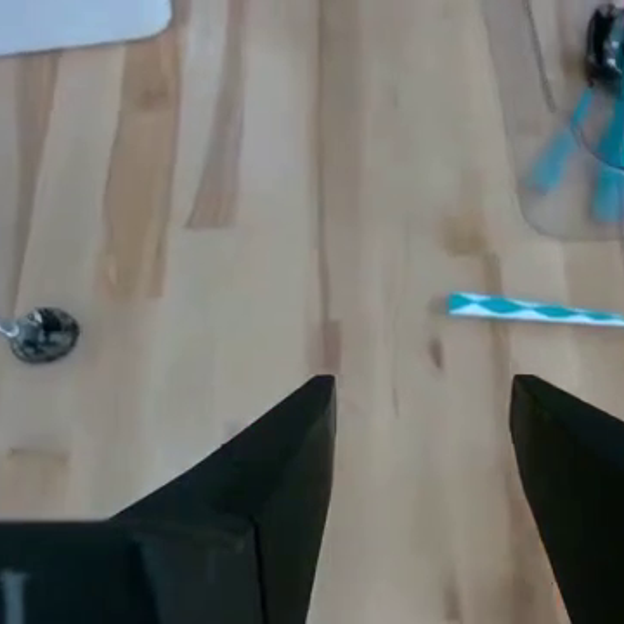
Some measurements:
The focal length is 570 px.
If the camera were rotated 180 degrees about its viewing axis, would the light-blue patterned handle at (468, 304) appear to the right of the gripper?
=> no
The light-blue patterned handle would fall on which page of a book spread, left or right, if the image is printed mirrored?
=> left
